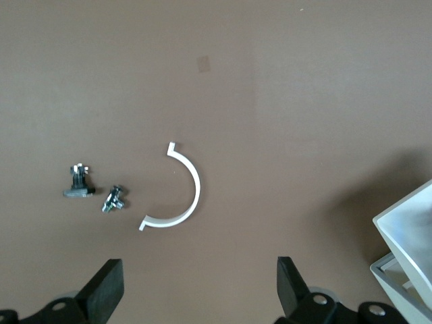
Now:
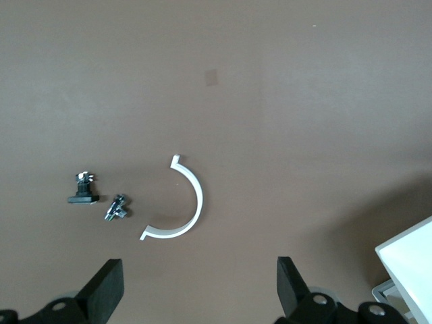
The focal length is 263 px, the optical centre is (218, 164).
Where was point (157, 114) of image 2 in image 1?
[151, 102]
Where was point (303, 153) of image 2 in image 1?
[297, 135]
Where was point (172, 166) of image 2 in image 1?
[169, 153]
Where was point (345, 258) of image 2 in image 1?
[343, 237]
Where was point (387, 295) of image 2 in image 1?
[384, 270]
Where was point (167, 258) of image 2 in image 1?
[167, 247]
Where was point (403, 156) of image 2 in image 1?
[392, 134]
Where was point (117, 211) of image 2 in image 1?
[115, 202]
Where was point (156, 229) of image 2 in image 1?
[155, 218]
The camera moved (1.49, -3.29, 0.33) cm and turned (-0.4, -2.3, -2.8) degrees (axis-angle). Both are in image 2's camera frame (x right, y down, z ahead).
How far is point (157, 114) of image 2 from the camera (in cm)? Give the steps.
Same point in image 1: (151, 102)
Lens distortion: small
With the camera's turn undone = (151, 102) rotated by (0.4, 2.3, 2.8) degrees = (165, 98)
Parallax in y = 98 - 114 = -16 px
Pixels from centre = 98 - 164 = -66 px
Depth = (focal length · move down - pixels from centre · move ahead) / parallax = (263 · (-3.29) - (-66) · 0.33) / (-16) = (-865.27 - (-21.78)) / (-16) = -843.49 / (-16) = 52.7 cm
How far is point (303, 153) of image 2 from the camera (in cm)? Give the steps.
Same point in image 1: (297, 135)
Lens distortion: small
With the camera's turn undone = (297, 135) rotated by (0.4, 2.3, 2.8) degrees = (310, 137)
Parallax in y = 137 - 153 = -16 px
Pixels from centre = 137 - 164 = -27 px
Depth = (focal length · move down - pixels from centre · move ahead) / parallax = (263 · (-3.29) - (-27) · 0.33) / (-16) = (-865.27 - (-8.91)) / (-16) = -856.36 / (-16) = 53.5 cm
